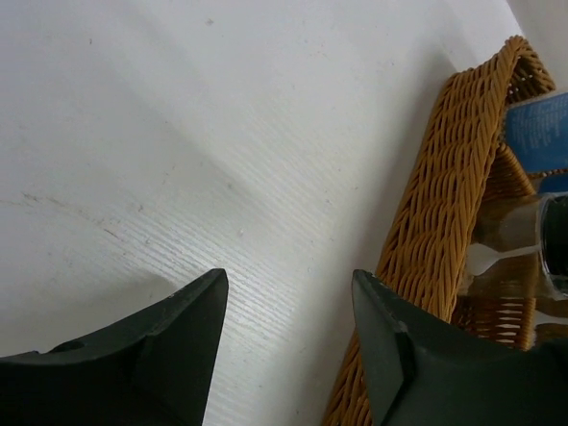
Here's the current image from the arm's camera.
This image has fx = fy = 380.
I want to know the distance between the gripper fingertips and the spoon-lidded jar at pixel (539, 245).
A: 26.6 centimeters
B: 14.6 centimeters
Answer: B
